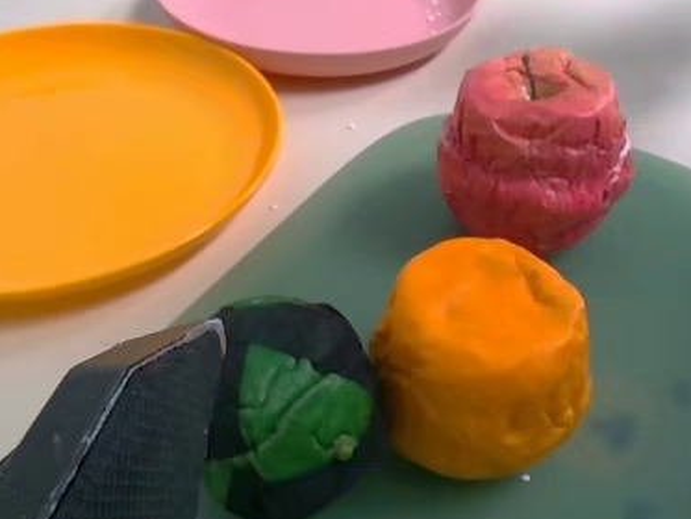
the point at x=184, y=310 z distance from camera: 276 mm
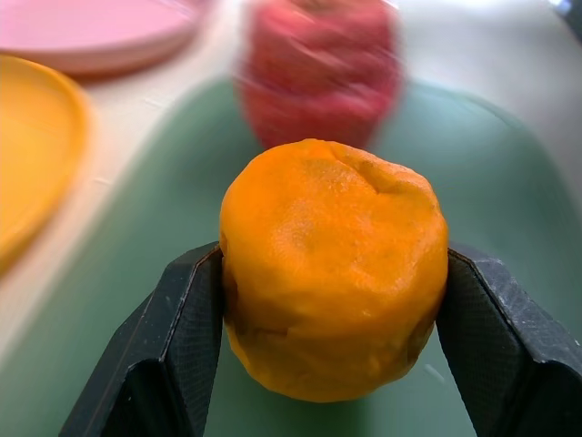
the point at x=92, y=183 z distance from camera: 170 mm
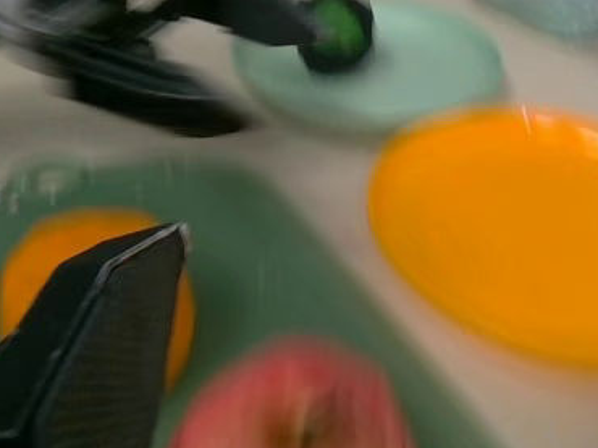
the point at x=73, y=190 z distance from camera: 339 mm
